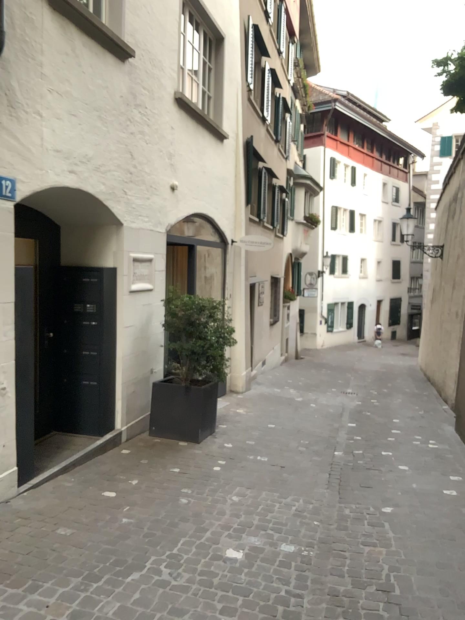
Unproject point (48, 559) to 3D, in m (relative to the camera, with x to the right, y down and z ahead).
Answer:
(-1.05, 1.42, 2.92)

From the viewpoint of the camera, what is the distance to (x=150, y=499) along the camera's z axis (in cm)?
391

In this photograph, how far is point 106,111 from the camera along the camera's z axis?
15.9 ft

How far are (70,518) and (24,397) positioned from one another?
100cm

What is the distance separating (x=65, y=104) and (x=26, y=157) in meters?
0.72

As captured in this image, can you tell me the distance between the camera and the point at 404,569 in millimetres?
3084

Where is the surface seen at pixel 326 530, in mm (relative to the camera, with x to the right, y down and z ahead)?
(644, 1532, 3570)

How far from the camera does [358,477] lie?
4648mm

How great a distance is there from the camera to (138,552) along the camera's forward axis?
121 inches

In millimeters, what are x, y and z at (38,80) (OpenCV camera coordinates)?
(-1454, -1704, 3865)

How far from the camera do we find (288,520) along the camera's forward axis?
371 cm

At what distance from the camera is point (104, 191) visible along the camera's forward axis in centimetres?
489

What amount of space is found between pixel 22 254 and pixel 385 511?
11.0ft

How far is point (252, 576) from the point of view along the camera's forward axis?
2.94 meters

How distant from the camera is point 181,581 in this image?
111 inches

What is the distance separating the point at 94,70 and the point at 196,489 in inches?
147
